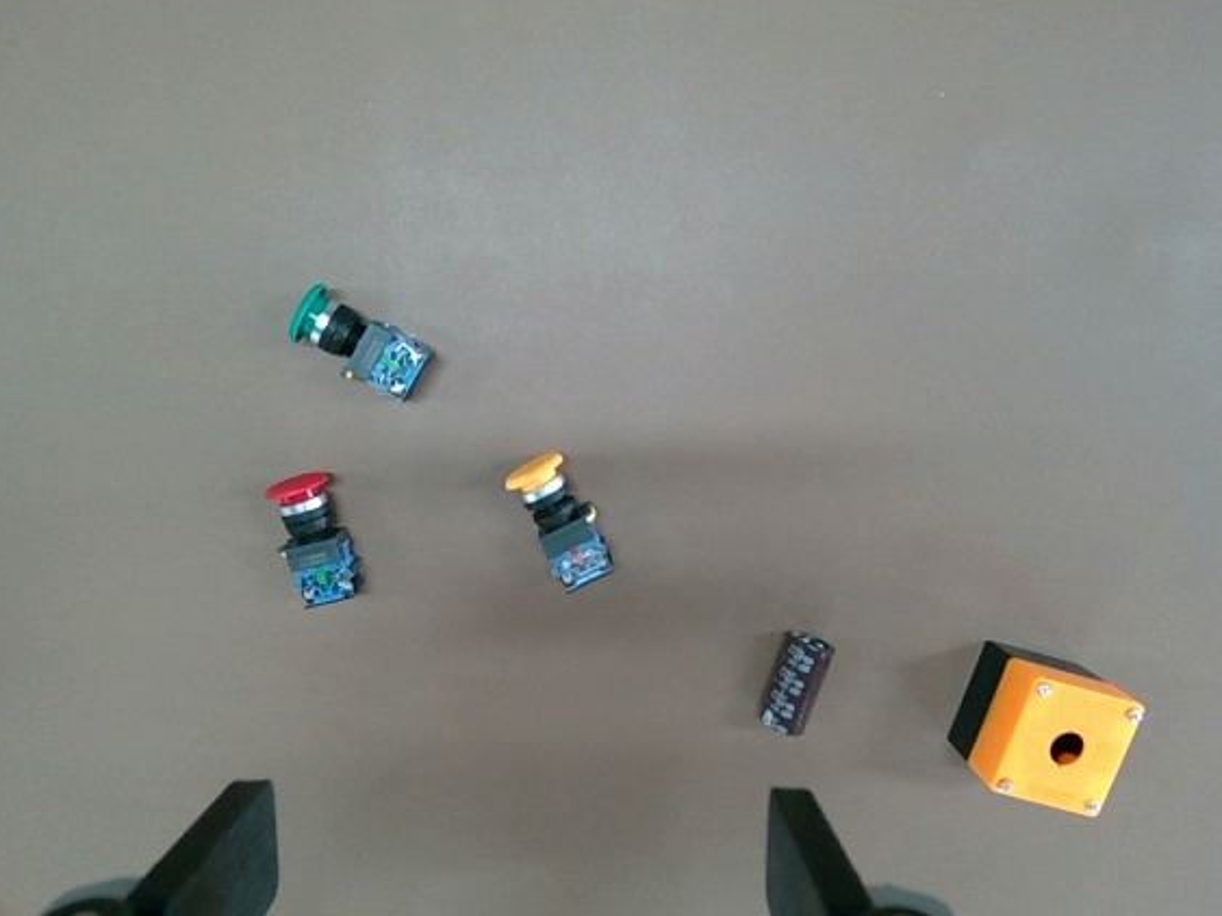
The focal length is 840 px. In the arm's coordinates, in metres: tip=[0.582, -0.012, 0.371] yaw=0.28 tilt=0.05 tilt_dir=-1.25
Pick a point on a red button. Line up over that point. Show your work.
Red button: pixel (298, 489)
Spot straight below the gripper: (559, 504)
Gap right in the picture ≈ -0.156 m
Gap up in the picture ≈ 0.012 m
Picture right, in the arm's axes = (cos(yaw), sin(yaw)) = (cos(0.28), sin(0.28)) = (0.961, 0.276)
Picture up, in the arm's axes = (-sin(yaw), cos(yaw)) = (-0.276, 0.961)
Move = gap right × picture right + gap up × picture up = -0.156 × (0.961, 0.276) + 0.012 × (-0.276, 0.961) = (-0.153, -0.032) m
New position = tip + move = (0.582, -0.012) + (-0.153, -0.032) = (0.429, -0.044) m
Length of the move = √((-0.153)² + (-0.032)²) = 0.156 m
Already lined up (within 0.02 m)? 0.156 ≥ 0.02, so no
